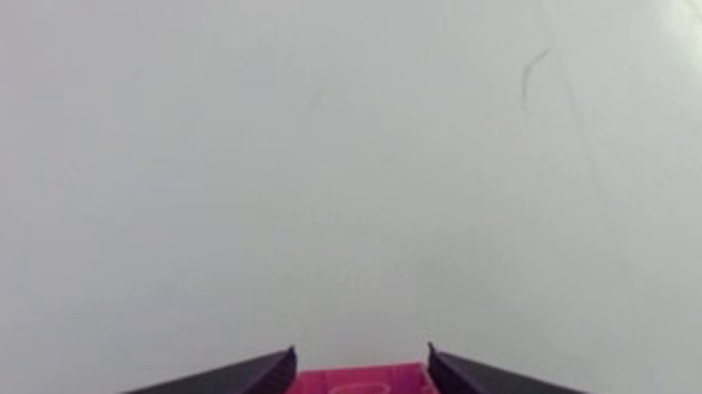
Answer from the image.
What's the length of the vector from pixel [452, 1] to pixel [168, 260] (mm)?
120 millimeters
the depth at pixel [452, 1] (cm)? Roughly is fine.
14 centimeters
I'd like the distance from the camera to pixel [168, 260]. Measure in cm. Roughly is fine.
15 centimeters
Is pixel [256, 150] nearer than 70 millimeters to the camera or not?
no
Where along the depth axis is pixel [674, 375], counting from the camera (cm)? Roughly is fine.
11 centimeters
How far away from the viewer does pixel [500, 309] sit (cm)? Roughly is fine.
13 centimeters
